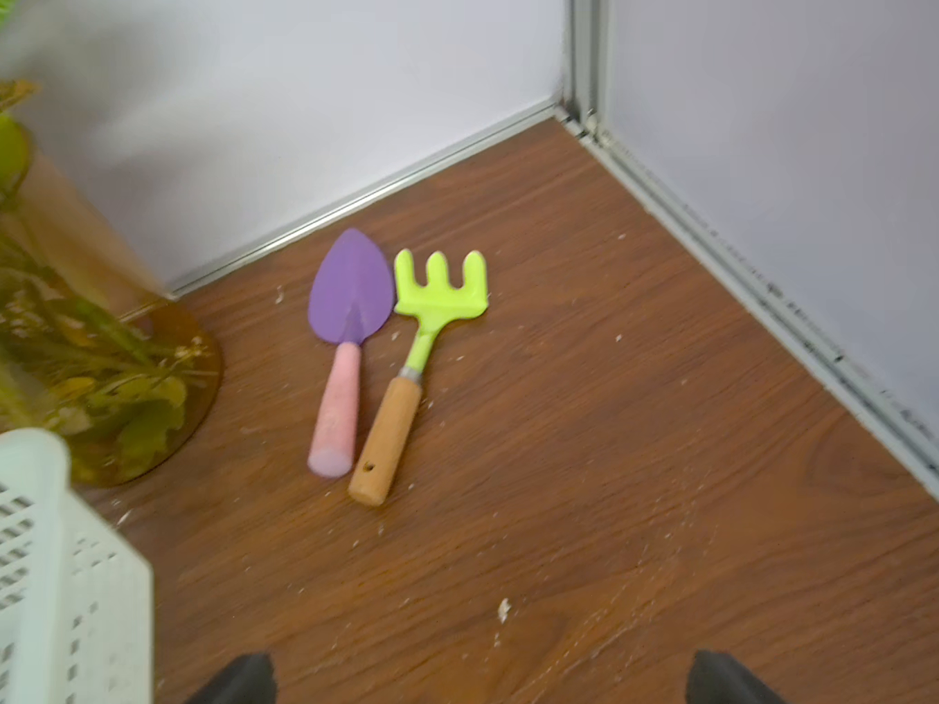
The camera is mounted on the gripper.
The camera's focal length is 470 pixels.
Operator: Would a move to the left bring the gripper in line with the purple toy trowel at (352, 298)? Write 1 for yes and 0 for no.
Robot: 1
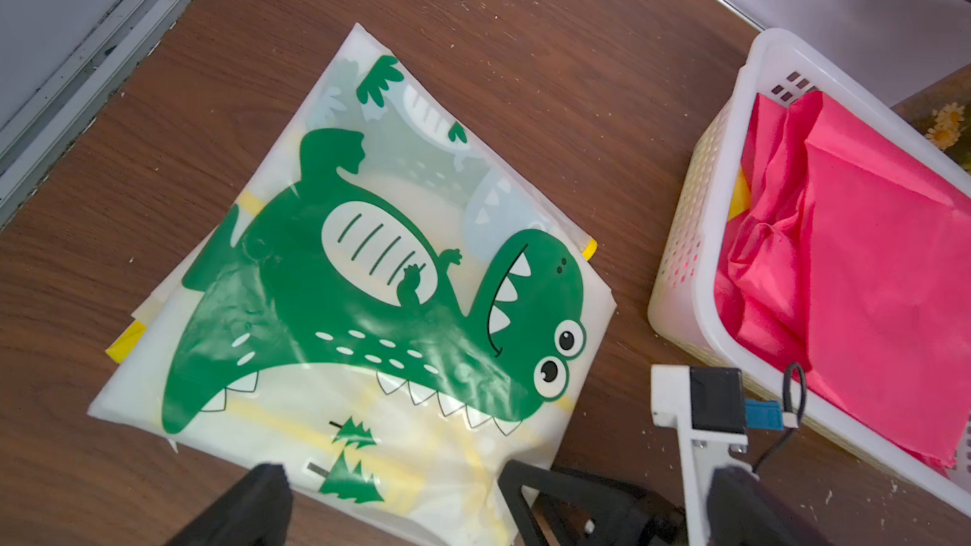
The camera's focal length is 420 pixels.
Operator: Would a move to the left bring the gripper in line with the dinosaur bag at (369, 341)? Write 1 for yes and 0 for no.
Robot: 1
